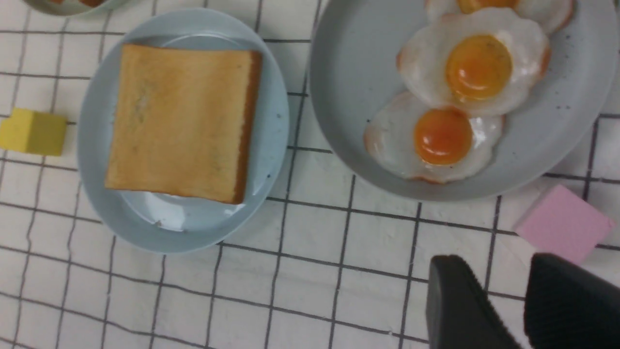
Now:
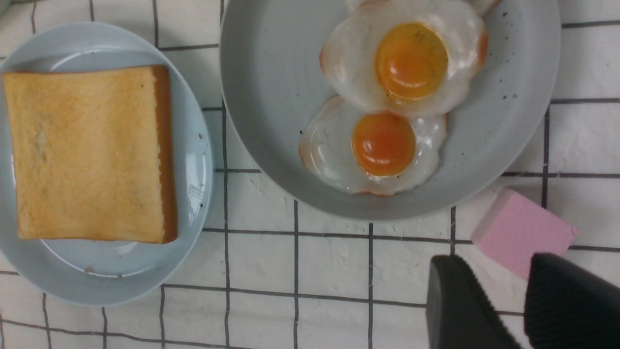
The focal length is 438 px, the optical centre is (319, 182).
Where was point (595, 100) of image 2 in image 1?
out of view
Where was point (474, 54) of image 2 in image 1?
[537, 65]
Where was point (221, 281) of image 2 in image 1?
[275, 246]
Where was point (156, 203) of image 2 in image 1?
[232, 166]
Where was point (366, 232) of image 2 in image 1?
[414, 215]
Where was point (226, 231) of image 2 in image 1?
[287, 202]
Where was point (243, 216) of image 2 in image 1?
[304, 190]
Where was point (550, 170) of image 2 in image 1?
[593, 175]
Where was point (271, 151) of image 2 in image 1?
[339, 133]
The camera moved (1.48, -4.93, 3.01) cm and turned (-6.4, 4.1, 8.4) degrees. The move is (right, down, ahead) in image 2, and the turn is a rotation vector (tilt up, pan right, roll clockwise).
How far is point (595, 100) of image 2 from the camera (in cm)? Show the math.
In image 1: out of view, so can't triangulate
Depth by eye ≈ 23.4 cm
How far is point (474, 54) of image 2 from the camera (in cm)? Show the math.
In image 1: (537, 65)
Lens distortion: small
Without the rotation = (537, 65) rotated by (6.4, -4.1, -8.4) degrees = (484, -14)
Shift in y = -14 - 54 = -68 px
Pixels from centre = -14 - 182 = -196 px
Depth = (focal length · move down - pixels from centre · move ahead) / shift = (438 · (-4.93) - (-196) · 3.01) / (-68) = (-2159.34 - (-589.96)) / (-68) = -1569.38 / (-68) = 23.1 cm
